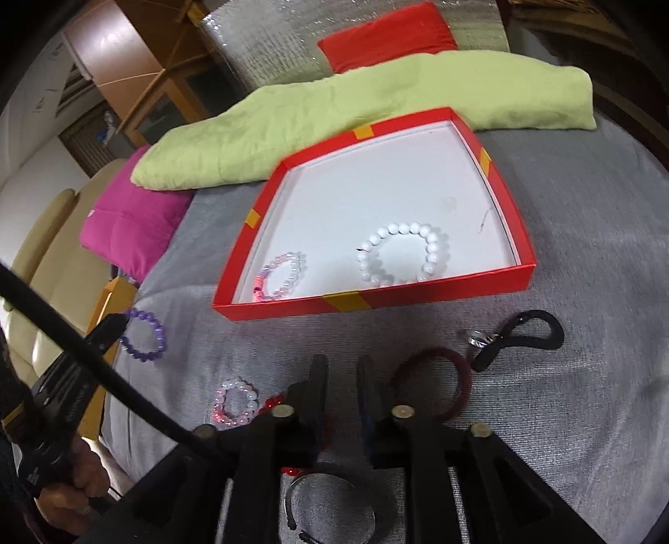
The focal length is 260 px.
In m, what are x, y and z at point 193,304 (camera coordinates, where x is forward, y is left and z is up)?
(0.294, 0.189, -0.012)

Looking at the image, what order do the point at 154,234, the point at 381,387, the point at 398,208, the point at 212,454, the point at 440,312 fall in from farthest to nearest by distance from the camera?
the point at 154,234, the point at 398,208, the point at 440,312, the point at 381,387, the point at 212,454

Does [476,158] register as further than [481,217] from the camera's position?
Yes

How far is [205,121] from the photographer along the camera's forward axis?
0.446m

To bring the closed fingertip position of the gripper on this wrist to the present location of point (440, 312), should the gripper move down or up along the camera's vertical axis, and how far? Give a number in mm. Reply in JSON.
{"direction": "up", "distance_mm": 25}

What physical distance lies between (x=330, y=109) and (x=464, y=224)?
0.276 meters

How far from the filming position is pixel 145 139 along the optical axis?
28.10 inches

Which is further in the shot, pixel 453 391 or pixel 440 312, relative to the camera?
pixel 440 312

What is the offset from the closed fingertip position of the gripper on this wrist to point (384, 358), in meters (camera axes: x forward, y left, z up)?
(0.032, -0.028, -0.004)

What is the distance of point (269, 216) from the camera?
316mm

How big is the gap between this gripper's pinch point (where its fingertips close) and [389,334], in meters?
0.052

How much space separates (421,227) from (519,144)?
0.688 feet

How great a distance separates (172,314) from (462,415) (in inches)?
14.12

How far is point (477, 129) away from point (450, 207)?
18.0cm

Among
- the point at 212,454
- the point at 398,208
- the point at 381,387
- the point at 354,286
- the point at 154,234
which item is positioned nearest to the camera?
the point at 212,454

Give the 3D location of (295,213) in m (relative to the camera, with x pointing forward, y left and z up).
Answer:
(0.292, 0.052, 0.097)

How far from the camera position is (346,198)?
0.264m

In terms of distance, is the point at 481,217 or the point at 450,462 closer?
the point at 450,462

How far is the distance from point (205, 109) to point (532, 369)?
1.090m

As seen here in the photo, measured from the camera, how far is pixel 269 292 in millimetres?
235

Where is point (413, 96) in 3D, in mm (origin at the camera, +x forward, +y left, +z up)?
(274, -105, 281)

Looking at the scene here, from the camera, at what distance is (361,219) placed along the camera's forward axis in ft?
0.767

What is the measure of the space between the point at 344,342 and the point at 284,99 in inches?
18.98

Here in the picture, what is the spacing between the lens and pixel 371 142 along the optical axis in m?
0.309

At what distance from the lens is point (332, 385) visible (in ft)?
0.541

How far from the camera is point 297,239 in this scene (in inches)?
10.26

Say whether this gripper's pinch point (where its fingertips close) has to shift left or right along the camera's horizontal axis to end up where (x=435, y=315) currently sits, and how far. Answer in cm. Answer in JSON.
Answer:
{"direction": "right", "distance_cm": 6.2}
